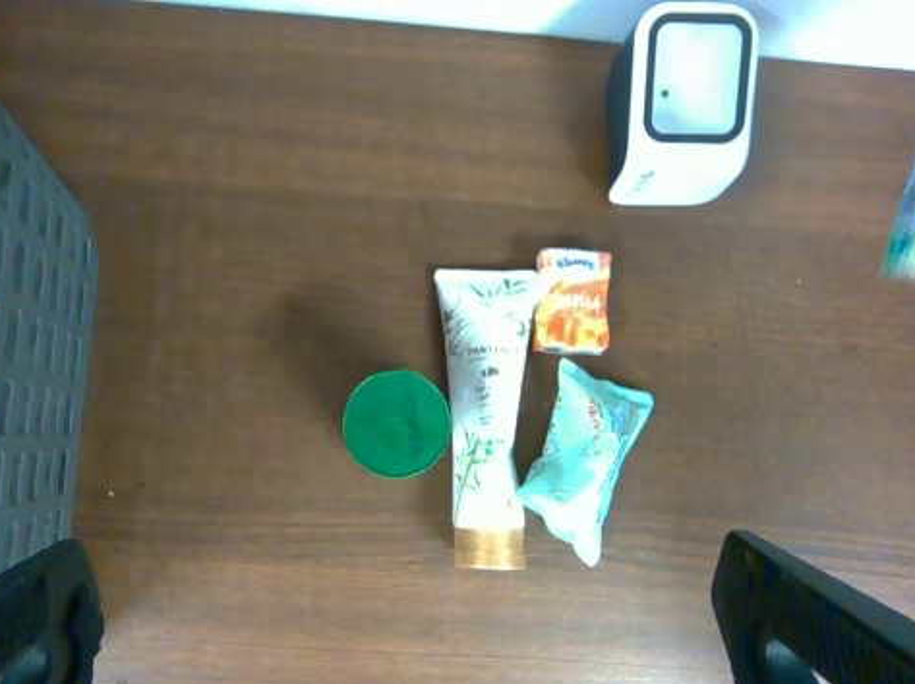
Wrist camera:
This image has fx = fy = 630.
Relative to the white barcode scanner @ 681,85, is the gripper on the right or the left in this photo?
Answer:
left
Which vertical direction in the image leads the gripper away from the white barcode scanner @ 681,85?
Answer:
down
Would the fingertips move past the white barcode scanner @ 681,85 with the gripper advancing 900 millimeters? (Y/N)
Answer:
Y.
